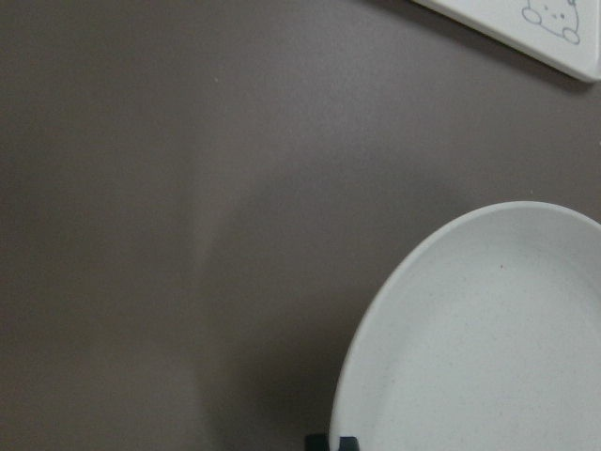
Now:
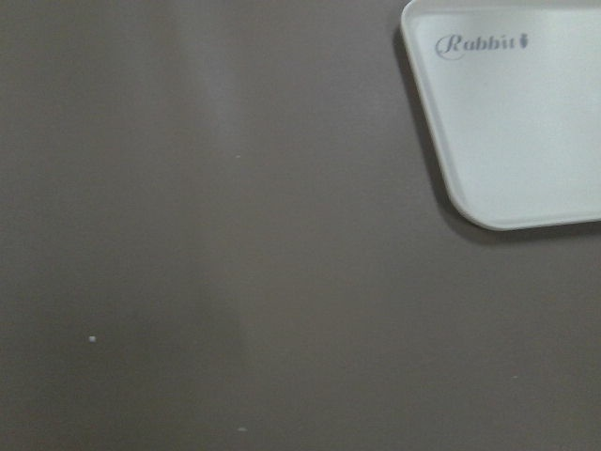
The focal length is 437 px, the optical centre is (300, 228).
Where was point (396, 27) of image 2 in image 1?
out of view
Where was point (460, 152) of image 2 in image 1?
out of view
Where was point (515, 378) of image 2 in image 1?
[216, 66]
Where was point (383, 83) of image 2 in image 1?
out of view
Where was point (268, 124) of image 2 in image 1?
out of view
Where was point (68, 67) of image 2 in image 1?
out of view
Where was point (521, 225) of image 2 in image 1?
out of view
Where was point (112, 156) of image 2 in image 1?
out of view
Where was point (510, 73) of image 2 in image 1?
out of view
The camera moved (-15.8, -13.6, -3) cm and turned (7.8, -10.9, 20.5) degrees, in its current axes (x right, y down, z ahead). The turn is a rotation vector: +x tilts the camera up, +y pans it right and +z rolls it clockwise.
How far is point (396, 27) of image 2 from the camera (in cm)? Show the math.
Match in image 1: out of view, so can't triangulate
Estimated depth ≈ 37.7 cm
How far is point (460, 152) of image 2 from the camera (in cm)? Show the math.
Match in image 1: out of view, so can't triangulate
Estimated depth ≈ 33.3 cm
